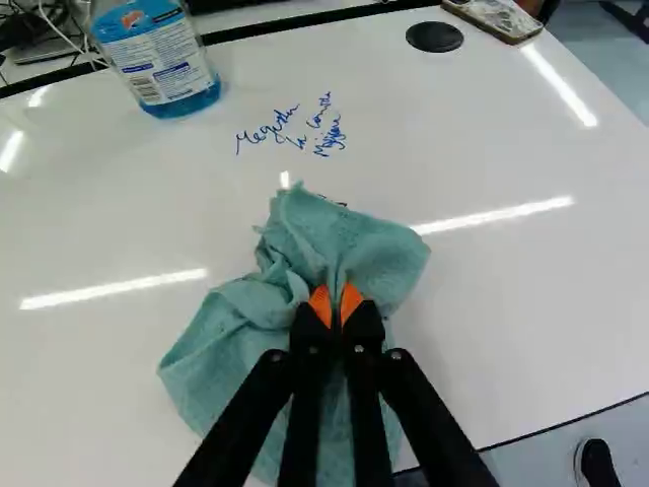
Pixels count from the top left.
Which is further into the scene, the white table at column 527, row 294 or the towel at column 227, row 340? -> The white table is the more distant one.
Of the black round cap at column 435, row 36 and the point at column 262, row 387, which has the smaller depth? -> It looks like the point at column 262, row 387 is nearer.
how far away is the black round cap at column 435, row 36 from the towel at column 227, row 340
Measure in millimetres. Roughly is fine. -> That's roughly 516 mm.
Straight-line distance, the point at column 300, row 43 to the white table at column 527, row 294, in millimetres? Roughly is fine. -> They're about 475 mm apart.
Camera distance of the point at column 457, row 99, in millimetres? Roughly is fine. -> Its depth is about 320 mm.
